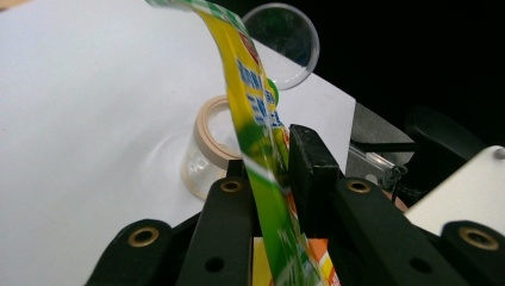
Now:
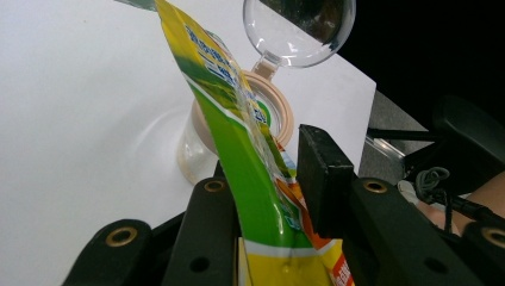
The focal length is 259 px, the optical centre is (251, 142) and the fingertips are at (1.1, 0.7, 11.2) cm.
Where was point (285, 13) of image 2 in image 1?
[268, 43]
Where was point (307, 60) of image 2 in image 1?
[287, 84]
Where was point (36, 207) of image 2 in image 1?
[61, 221]
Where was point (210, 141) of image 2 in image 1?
[212, 155]
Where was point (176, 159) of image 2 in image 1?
[180, 174]
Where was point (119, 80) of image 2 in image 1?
[128, 110]
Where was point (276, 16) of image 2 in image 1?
[260, 48]
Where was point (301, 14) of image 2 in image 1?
[281, 43]
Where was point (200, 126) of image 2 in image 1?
[202, 142]
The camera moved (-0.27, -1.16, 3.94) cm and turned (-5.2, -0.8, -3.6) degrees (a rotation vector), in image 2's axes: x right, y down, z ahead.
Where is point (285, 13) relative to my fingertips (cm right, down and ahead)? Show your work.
Match in image 1: (268, 43)
Lens distortion: small
Corrected for the turn = (268, 43) rotated by (5.2, 0.8, 3.6) degrees = (280, 16)
Disparity in x = 280 - 285 = -5 px, too small to triangulate
Estimated depth: about 19.2 cm
Right of the camera = (x - centre x) * depth / focal length = (285 - 251) * 19.2 / 259 = 2.5 cm
Down from the camera = (y - centre y) * depth / focal length = (13 - 142) * 19.2 / 259 = -9.6 cm
Offset = (right, down, depth) - fingertips = (2.5, -9.6, 19.2) - (1.1, 0.7, 11.2) = (1.4, -10.3, 8.0) cm
Would closing now pinch that exact spot? no
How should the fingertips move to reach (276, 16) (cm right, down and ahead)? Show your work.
Match in image 1: (260, 48)
Lens distortion: small
Corrected for the turn = (260, 48) rotated by (5.2, 0.8, 3.6) degrees = (271, 21)
Disparity in x = 271 - 276 = -5 px, too small to triangulate
Estimated depth: about 19.3 cm
Right of the camera = (x - centre x) * depth / focal length = (276 - 251) * 19.3 / 259 = 1.9 cm
Down from the camera = (y - centre y) * depth / focal length = (16 - 142) * 19.3 / 259 = -9.4 cm
Offset = (right, down, depth) - fingertips = (1.9, -9.4, 19.3) - (1.1, 0.7, 11.2) = (0.8, -10.1, 8.1) cm
Would closing now pinch that exact spot? no
